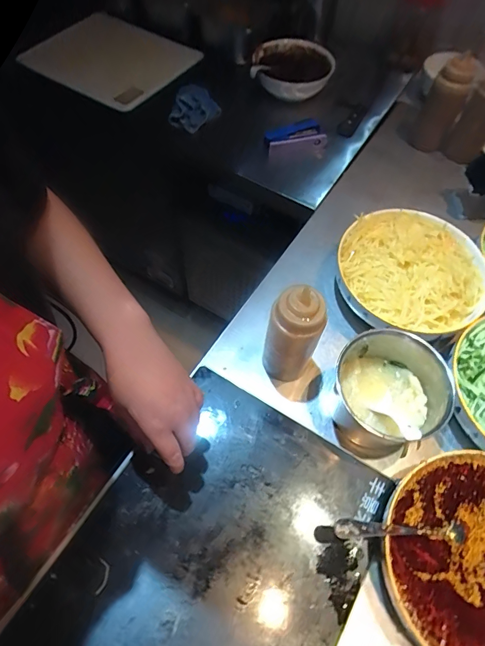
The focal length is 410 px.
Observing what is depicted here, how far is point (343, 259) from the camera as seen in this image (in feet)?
2.103

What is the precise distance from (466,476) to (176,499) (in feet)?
1.134

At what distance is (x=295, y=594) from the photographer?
0.440 meters

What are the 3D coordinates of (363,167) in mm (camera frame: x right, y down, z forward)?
(288, -372, 967)

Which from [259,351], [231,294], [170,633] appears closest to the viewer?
[170,633]

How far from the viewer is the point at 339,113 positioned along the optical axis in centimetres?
81.4

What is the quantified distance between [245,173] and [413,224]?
1.150 ft

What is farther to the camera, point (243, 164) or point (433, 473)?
point (243, 164)

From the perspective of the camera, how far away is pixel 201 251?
1106 mm

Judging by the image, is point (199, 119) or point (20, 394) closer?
point (20, 394)

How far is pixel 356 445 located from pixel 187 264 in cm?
79.6

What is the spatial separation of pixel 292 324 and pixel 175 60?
0.778 m

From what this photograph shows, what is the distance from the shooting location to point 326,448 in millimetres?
519

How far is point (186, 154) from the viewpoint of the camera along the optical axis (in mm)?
919

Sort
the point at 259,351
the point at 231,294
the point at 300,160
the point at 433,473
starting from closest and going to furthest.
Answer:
the point at 433,473
the point at 259,351
the point at 300,160
the point at 231,294

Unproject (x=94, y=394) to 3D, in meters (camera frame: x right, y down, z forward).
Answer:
(-0.172, 0.083, 0.471)

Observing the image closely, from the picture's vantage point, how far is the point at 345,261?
24.22 inches

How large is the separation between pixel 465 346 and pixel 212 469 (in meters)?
0.383

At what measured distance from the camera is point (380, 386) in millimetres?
565

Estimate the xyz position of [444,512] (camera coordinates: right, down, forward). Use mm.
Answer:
(229, 216, 461)

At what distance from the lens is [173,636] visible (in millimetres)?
416

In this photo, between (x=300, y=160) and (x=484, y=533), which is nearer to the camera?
(x=484, y=533)

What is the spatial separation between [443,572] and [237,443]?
262 mm
